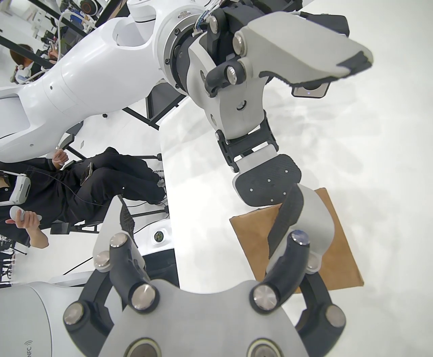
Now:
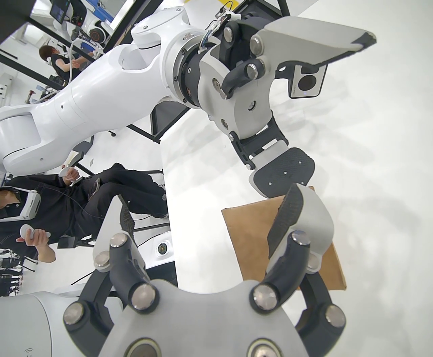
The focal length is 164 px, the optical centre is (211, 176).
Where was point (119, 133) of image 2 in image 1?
[112, 114]
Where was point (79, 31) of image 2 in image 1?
[69, 2]
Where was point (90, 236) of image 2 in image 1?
[83, 221]
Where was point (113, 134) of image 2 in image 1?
[104, 115]
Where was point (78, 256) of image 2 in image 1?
[72, 242]
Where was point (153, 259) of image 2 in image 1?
[149, 246]
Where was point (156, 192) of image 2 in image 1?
[151, 178]
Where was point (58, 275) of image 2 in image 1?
[51, 257]
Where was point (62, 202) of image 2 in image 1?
[53, 187]
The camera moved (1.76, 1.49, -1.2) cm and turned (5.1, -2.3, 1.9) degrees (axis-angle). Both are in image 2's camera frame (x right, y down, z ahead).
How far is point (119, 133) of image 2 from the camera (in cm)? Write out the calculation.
Same point in image 1: (112, 114)
Lens distortion: small
Without the rotation = (112, 114) rotated by (-5.1, 2.3, -1.9) degrees = (122, 134)
Disparity in x = 122 − 119 = 3 px, too small to triangulate
Depth by eye ≈ 205.0 cm
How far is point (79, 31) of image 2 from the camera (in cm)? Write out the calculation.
Same point in image 1: (69, 2)
Lens distortion: too large to triangulate
Depth by eye ≈ 156.7 cm
